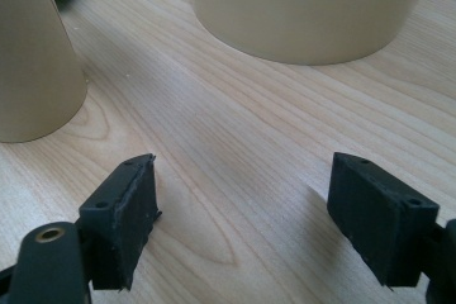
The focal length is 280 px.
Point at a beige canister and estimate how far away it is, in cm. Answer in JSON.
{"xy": [304, 24], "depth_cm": 12.6}
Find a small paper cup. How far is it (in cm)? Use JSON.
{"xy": [8, 70], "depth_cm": 9.4}
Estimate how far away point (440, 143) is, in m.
0.120
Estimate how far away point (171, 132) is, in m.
0.124
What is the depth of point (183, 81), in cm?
13.9
